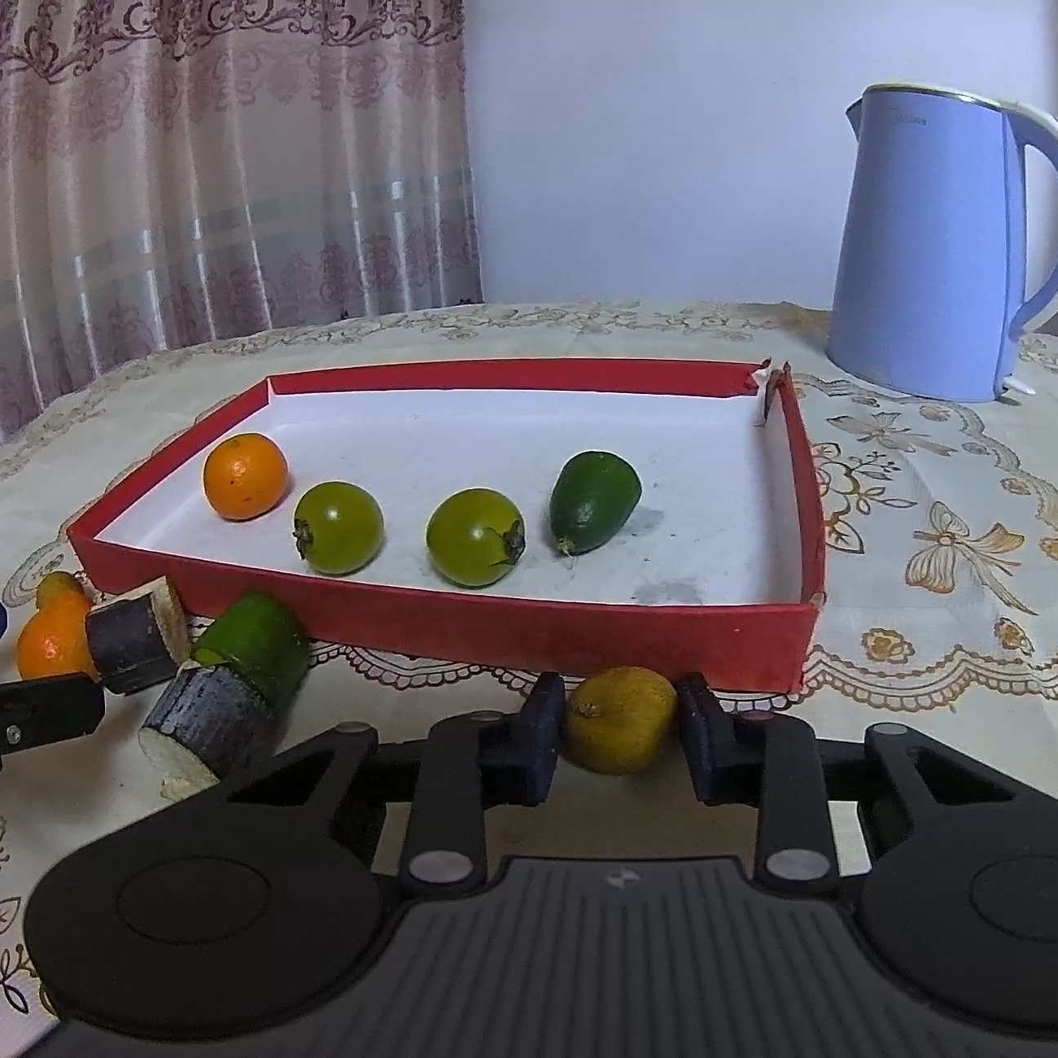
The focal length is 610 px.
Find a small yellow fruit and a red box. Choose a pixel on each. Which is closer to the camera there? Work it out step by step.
Small yellow fruit: at (618, 721), depth: about 12.4 cm
Red box: at (544, 627), depth: about 16.3 cm
Depths: 12.4 < 16.3
Closer: small yellow fruit
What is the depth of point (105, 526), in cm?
21.5
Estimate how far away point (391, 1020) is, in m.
0.035
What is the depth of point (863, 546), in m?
0.233
